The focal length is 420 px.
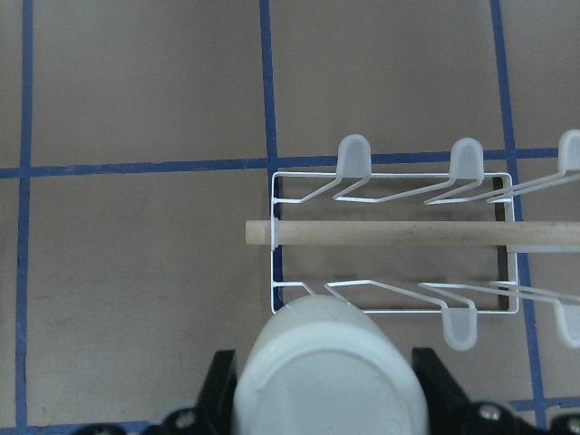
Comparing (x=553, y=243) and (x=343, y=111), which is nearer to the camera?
(x=553, y=243)

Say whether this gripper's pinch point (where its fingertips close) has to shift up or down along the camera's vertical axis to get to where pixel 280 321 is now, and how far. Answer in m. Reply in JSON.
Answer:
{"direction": "up", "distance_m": 0.020}

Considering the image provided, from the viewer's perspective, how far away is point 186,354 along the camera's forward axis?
38.8 centimetres

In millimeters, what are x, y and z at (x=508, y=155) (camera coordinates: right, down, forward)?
(212, -61, 411)

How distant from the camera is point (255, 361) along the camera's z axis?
0.133 meters

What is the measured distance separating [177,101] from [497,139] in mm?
316

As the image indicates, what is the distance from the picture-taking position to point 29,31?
0.415 metres

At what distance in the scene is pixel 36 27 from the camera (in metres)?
0.416

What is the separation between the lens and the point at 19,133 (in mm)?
404

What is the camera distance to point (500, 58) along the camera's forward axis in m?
0.421

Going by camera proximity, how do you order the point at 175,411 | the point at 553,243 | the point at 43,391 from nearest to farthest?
the point at 175,411 < the point at 553,243 < the point at 43,391

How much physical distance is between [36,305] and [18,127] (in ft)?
0.564

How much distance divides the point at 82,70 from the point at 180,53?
98mm

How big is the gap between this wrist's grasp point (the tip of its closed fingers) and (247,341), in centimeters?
24.3

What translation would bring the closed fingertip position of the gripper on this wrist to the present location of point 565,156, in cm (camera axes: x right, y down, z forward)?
(15.0, -9.4, 8.8)

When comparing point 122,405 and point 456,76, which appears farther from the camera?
point 456,76

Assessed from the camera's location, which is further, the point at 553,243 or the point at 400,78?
the point at 400,78

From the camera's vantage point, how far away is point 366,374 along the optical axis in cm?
12.9

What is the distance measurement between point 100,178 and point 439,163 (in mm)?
326

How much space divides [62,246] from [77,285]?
0.038m

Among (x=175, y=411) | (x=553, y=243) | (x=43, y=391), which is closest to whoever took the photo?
(x=175, y=411)

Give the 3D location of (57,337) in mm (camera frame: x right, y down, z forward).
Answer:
(-216, 110, 387)

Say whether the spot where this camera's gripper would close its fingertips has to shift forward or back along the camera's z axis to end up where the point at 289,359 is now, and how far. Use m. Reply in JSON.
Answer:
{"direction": "back", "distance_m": 0.032}

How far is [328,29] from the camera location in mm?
421

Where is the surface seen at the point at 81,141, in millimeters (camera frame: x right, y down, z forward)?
(-203, -73, 405)

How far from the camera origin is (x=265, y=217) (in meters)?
0.402

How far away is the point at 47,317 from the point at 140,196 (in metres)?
0.140
